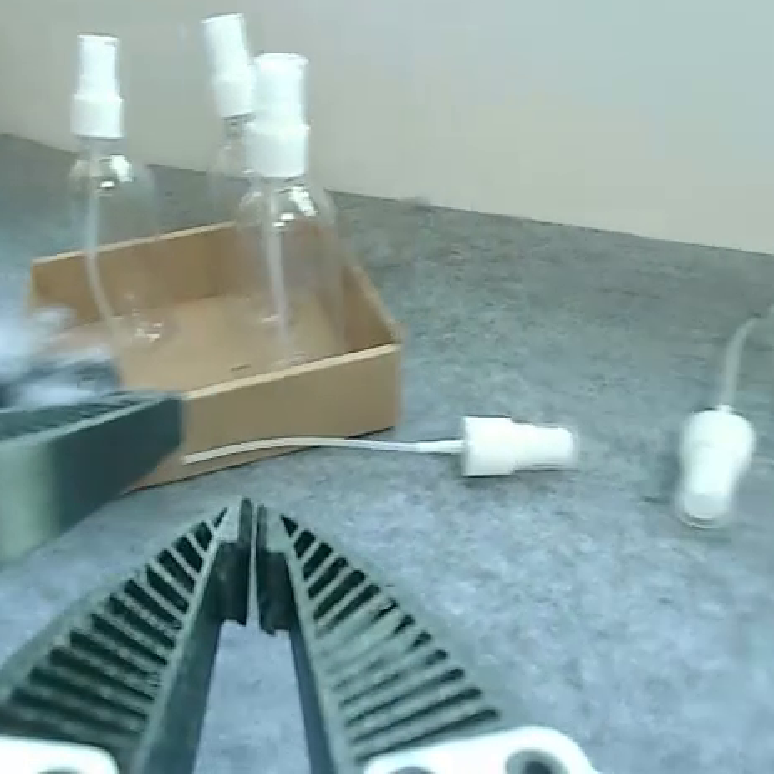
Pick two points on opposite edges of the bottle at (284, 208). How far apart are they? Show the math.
Actual size ≈ 3.7 cm
Edges: (238, 214), (330, 203)
Size in pixels = √((330 - 238)² + (214 - 203)²) = 93 px
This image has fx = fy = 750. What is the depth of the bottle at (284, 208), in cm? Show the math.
Distance from the camera = focal length · actual size / size in pixels = 750 · 3.7 / 93 = 29.8 cm
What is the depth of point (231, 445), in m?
0.30
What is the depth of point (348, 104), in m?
0.49
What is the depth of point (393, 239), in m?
0.46
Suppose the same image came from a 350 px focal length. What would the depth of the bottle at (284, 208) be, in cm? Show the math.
Distance from the camera = focal length · actual size / size in pixels = 350 · 3.7 / 93 = 13.9 cm
